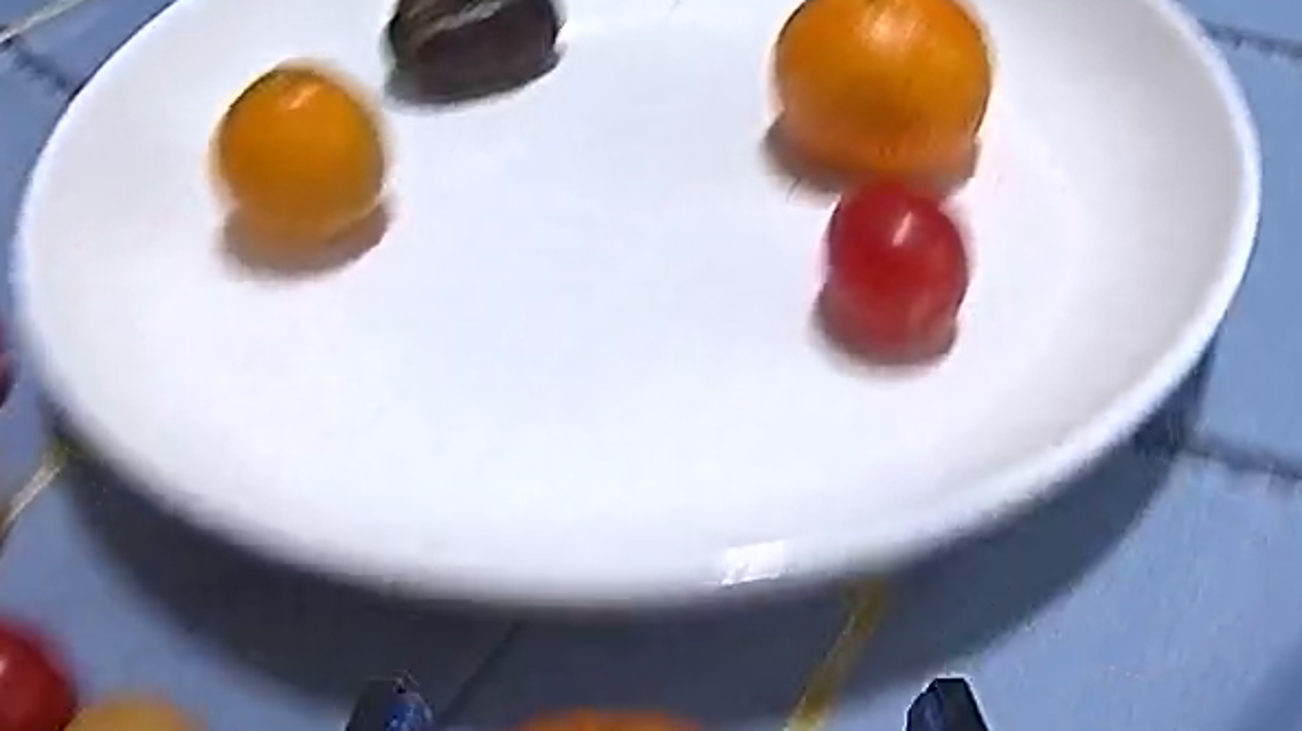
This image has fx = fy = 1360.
Which is farther out, the white plate or the dark brown fruit at x=475, y=31?
the dark brown fruit

Would you mind estimating how wide the cherry tomato at x=890, y=251 is? I need it in inches. Roughly is fine. Write numbers in words.
one inch

How far away from the viewer does the cherry tomato at x=890, y=251 sit? I need it in inches. Roughly is fine. Write numbers in words.
nine inches

Checking: how far is the dark brown fruit at x=475, y=31 from the white plate at x=574, y=389? I need it in inches. Roughly is fine. Write numbers in words.
four inches

